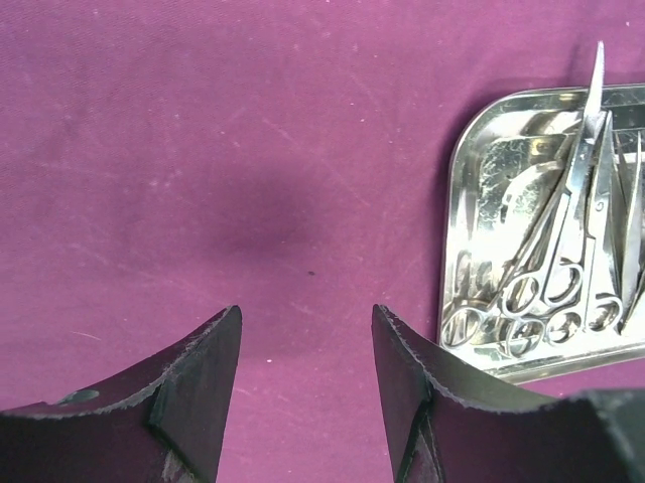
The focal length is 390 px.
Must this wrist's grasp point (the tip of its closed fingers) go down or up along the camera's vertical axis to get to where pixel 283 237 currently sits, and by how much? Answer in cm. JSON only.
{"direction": "up", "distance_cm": 2.8}

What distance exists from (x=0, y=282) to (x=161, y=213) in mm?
73

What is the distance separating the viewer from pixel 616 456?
0.105 ft

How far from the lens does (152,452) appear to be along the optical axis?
0.226ft

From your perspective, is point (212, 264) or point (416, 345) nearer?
point (416, 345)

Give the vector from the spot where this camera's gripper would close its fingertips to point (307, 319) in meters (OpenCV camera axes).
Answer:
(-0.003, 0.014, 0.052)

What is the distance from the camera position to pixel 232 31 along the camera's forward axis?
0.15m

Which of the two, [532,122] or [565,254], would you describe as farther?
[565,254]

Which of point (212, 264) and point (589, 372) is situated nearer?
point (212, 264)

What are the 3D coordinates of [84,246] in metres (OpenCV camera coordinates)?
(-0.104, 0.001, 0.164)

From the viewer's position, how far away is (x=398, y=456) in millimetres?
102

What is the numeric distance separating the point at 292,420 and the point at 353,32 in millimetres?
197

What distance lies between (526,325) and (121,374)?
0.700 ft

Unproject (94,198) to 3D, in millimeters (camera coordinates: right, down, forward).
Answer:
(-96, -19, 159)

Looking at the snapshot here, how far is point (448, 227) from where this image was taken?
7.50 inches

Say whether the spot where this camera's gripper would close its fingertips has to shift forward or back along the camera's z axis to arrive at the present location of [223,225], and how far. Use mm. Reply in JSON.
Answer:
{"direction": "forward", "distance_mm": 26}

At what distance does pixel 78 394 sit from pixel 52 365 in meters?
0.14

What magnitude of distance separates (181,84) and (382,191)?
95mm

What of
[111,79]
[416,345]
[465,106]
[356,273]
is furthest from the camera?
[356,273]

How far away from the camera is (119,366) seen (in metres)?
0.19

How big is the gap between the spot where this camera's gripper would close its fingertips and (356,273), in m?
0.05

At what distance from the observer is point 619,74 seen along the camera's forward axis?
0.18 m

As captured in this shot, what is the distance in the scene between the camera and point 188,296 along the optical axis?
0.597 ft

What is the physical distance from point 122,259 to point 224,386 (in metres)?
0.09

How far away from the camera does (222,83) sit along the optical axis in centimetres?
15.3

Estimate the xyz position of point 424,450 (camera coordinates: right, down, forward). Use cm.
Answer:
(1.9, 4.0, 7.6)

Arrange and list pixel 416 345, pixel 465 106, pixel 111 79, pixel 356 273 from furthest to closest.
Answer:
pixel 356 273, pixel 465 106, pixel 111 79, pixel 416 345
